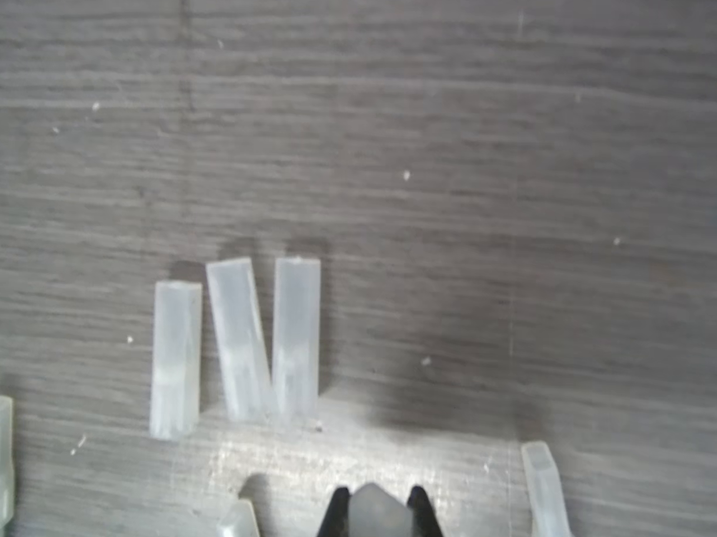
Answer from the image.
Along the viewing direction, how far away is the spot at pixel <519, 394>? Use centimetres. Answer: Depth: 10.4 centimetres.
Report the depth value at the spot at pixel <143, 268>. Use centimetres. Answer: 12.1 centimetres.
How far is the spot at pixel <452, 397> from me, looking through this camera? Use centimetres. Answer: 10.8 centimetres from the camera.
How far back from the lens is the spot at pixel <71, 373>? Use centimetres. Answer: The depth is 13.2 centimetres.
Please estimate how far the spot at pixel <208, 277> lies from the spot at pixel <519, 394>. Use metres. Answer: My estimate is 0.090 metres.
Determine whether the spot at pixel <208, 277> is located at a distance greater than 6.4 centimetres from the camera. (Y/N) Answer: Y
